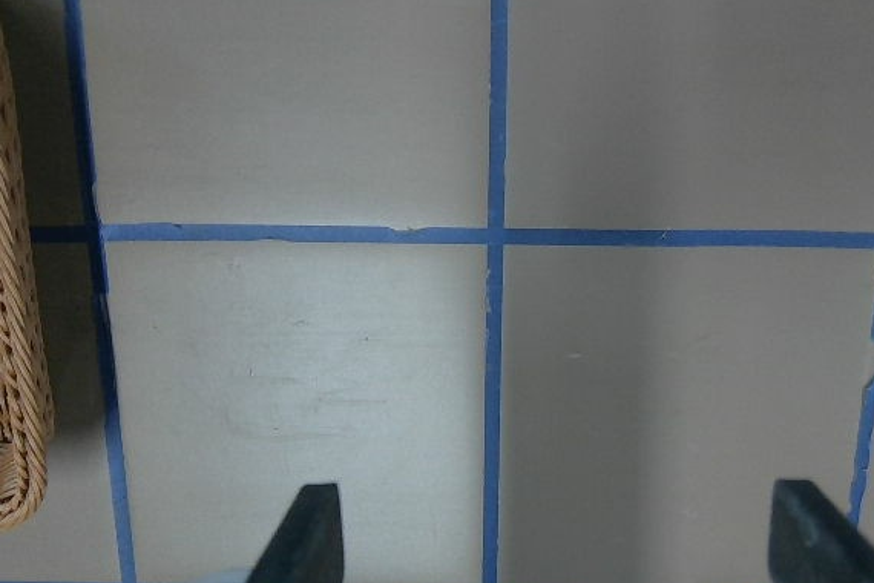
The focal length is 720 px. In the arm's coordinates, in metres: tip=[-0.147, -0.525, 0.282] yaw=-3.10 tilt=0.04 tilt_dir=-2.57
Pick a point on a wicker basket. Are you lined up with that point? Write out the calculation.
Wicker basket: at (25, 388)
Going straight down, the gripper lands at: (517, 301)
Error right in the image ≈ -0.264 m
Error up in the image ≈ -0.032 m
Image right, in the arm's axes = (cos(yaw), sin(yaw)) = (cos(-3.10), sin(-3.10)) = (-0.999, -0.042)
Image up, in the arm's axes = (-sin(yaw), cos(yaw)) = (0.042, -0.999)
Move = error right × image right + error up × image up = -0.264 × (-0.999, -0.042) + (-0.032) × (0.042, -0.999) = (0.262, 0.043) m
New position = tip + move = (-0.147, -0.525) + (0.262, 0.043) = (0.115, -0.482) m
Distance to move = √(0.262² + 0.043²) = 0.266 m
Lined up (within 0.02 m)? 0.266 ≥ 0.02, so no
